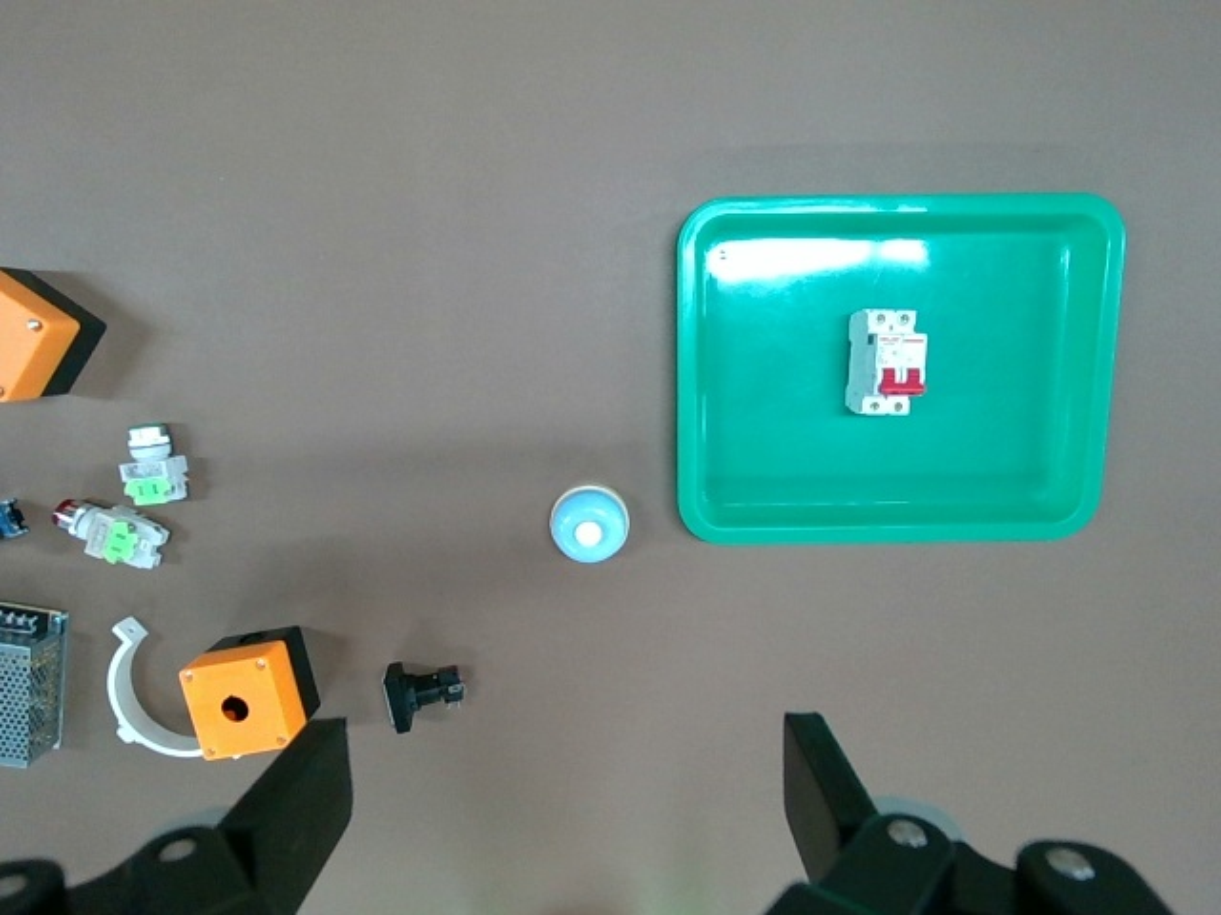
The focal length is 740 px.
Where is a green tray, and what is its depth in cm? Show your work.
Pixel: (1012, 277)
Edges: (678, 368), (1111, 368)
Apparent size = 1111 - 678 = 433 px
Physical size: about 33.3 cm
Depth = focal length * physical size / apparent size = 740 * 33.3 / 433 = 56.9 cm
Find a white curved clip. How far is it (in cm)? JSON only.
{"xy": [138, 729], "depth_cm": 62.8}
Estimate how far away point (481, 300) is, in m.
0.581
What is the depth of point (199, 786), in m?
0.659
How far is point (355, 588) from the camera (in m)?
0.624
